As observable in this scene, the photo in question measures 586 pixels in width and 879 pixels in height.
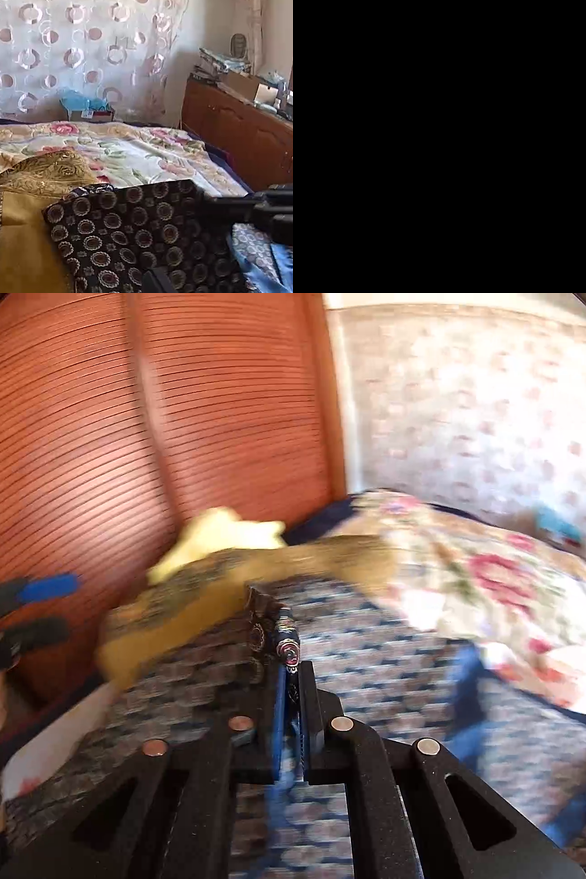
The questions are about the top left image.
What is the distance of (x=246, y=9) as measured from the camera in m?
2.033

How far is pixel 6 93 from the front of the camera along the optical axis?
174.2 centimetres

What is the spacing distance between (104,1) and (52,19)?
1.219ft

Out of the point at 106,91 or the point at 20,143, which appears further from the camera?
the point at 106,91

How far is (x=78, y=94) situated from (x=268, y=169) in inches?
51.36

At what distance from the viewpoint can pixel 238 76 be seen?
1881 mm

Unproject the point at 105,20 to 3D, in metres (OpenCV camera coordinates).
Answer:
(-0.222, -0.864, 1.852)

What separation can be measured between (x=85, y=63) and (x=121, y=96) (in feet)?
1.164

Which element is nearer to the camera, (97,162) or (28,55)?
(97,162)

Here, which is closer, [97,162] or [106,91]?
[97,162]

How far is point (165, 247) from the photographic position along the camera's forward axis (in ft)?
0.743

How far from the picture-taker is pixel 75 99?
188.4 cm

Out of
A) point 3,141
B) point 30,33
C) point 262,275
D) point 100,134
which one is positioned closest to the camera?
point 262,275

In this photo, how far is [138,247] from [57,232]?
6.6 cm

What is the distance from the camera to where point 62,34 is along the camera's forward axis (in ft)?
5.823

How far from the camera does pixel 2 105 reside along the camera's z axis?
175.4 centimetres

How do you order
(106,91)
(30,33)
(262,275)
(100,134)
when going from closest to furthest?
(262,275) < (100,134) < (30,33) < (106,91)

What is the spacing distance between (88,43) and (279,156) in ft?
4.516

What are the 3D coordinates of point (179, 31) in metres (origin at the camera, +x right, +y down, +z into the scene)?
(0.296, -0.867, 2.102)

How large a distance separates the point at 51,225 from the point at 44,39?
1791mm

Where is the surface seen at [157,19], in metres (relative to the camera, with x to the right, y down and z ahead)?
(0.136, -0.911, 1.981)

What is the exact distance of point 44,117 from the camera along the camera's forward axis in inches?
75.38

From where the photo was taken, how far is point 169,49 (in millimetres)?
2100
